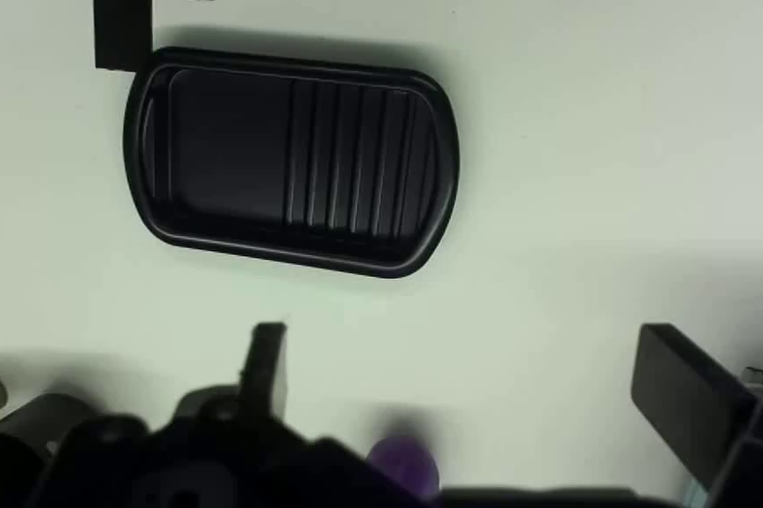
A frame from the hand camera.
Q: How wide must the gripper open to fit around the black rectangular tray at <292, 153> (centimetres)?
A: 15.1 centimetres
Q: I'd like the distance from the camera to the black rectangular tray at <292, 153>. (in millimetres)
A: 496 millimetres
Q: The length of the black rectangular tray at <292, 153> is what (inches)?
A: 10.0 inches
